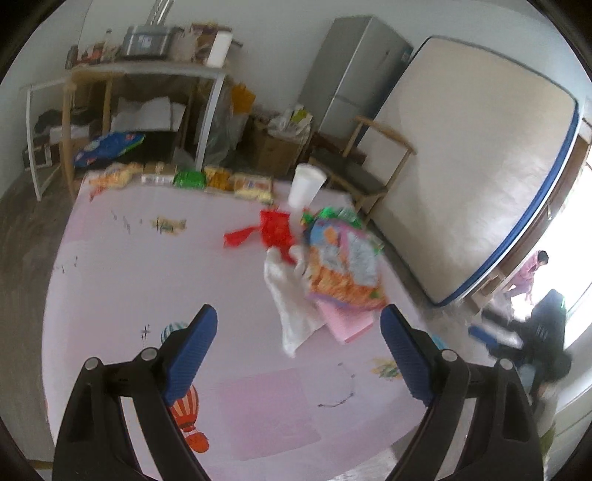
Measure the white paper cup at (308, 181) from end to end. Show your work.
Real span ≈ 10.3 cm
Endpoints: (302, 208), (313, 166)
Apparent span = sqrt((313 - 302)^2 + (208 - 166)^2) = 43 px
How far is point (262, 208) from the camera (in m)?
0.470
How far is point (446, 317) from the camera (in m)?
1.207
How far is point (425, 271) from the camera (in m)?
1.314
